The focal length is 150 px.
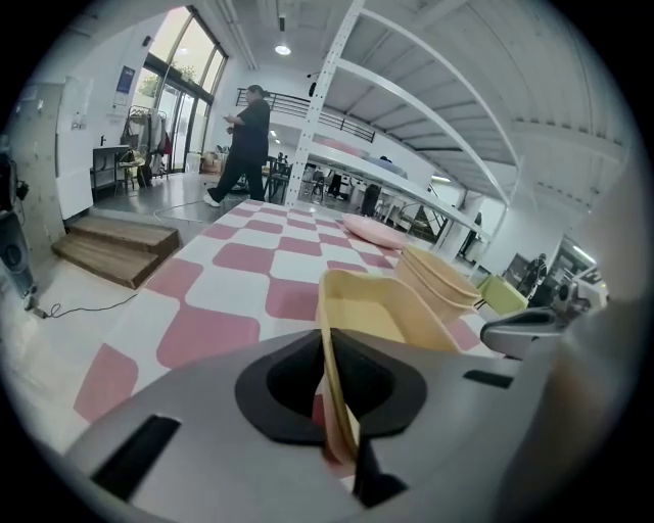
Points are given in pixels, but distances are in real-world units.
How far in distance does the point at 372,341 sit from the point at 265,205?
52.9 centimetres

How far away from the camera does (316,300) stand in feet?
0.620

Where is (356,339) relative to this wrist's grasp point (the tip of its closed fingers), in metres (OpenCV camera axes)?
(0.012, 0.000, -0.019)

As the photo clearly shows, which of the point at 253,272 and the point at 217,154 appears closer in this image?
the point at 253,272

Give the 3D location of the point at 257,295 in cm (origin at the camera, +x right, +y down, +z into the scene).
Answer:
(-7.8, 4.5, 16.6)

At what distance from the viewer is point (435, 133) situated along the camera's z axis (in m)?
0.697

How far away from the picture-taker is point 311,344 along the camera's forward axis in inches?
3.47

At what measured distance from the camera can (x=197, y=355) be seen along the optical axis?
0.089 metres

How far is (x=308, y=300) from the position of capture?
185mm

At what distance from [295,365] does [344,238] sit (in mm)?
379

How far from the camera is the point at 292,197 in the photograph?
664 mm

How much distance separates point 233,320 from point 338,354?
104 mm

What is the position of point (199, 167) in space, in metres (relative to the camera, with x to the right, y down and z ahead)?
(-3.555, -2.560, 3.284)

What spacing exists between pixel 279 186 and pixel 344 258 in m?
3.111

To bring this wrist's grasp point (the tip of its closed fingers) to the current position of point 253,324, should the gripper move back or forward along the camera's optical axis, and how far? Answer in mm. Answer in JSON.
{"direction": "forward", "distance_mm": 24}

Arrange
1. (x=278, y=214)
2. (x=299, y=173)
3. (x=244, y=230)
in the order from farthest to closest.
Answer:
(x=299, y=173)
(x=278, y=214)
(x=244, y=230)

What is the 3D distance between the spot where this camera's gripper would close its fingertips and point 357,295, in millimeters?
66

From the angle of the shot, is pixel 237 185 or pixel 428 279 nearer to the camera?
pixel 428 279

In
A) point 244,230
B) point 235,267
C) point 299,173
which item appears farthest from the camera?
point 299,173

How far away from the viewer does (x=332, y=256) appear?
30.9 cm

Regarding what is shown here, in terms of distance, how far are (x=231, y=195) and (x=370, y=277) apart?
9.279ft

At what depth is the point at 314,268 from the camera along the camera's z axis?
25.2 cm

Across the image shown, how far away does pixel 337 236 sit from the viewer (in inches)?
16.77

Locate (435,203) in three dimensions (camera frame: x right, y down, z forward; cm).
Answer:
(68.6, -33.1, 80.9)

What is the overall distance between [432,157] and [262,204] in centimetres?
156.1

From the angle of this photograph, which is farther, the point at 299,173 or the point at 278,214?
the point at 299,173

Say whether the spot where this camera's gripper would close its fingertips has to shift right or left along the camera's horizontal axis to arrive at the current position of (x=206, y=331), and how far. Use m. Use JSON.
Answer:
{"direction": "left", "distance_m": 0.113}
